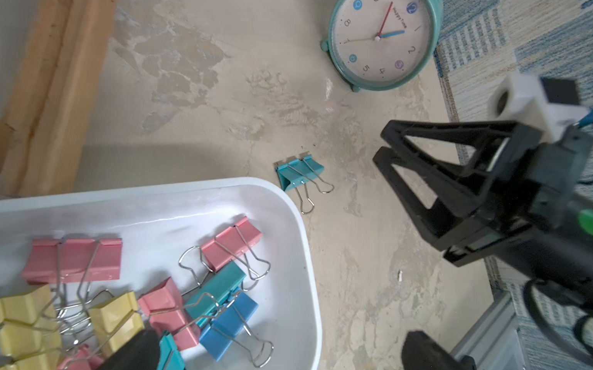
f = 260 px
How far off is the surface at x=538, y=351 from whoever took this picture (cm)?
About 52.0cm.
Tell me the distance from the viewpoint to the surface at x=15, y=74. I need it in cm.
About 17.0cm.
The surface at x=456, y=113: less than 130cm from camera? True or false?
True.
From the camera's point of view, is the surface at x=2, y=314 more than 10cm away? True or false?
True.
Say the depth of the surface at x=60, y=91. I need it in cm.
About 14.1cm.
